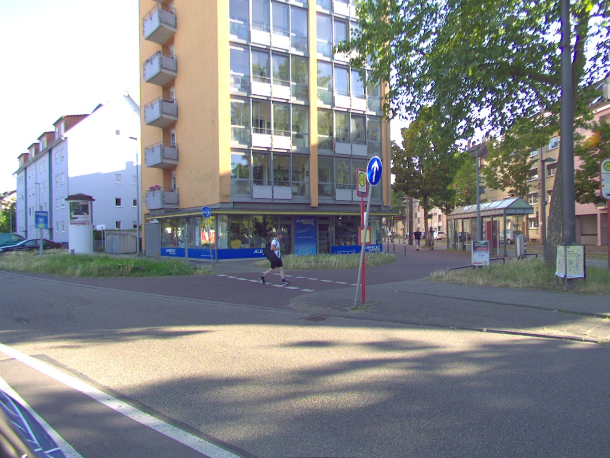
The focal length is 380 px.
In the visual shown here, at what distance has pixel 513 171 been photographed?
4106 cm

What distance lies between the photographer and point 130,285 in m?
12.9

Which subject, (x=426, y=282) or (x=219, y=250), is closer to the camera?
(x=426, y=282)

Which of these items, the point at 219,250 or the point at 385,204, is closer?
the point at 219,250

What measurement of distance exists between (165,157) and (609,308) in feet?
75.6

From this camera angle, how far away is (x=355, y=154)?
2314 cm

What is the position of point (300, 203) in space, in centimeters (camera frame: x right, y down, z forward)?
(-26, -141, 2168)

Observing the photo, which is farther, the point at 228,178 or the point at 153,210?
the point at 153,210

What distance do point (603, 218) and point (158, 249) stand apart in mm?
37551

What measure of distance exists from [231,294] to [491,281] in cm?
793

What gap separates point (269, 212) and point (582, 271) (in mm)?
14570

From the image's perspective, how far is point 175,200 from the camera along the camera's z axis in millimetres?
24465

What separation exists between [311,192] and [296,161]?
2.54m

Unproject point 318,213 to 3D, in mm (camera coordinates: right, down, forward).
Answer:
(820, -899, 22034)

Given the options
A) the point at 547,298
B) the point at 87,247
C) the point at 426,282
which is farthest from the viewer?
the point at 87,247

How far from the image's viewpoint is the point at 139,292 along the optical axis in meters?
11.4

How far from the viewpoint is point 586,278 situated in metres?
10.0

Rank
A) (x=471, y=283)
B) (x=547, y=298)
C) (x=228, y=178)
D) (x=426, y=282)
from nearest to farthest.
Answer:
(x=547, y=298)
(x=471, y=283)
(x=426, y=282)
(x=228, y=178)

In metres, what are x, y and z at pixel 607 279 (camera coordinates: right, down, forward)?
(8.73, 1.42, 10.58)

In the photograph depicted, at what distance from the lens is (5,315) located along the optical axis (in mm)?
8111

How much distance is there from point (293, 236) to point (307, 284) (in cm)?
1061

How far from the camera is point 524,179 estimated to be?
3994 cm

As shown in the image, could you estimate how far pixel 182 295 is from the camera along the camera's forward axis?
10.5 meters
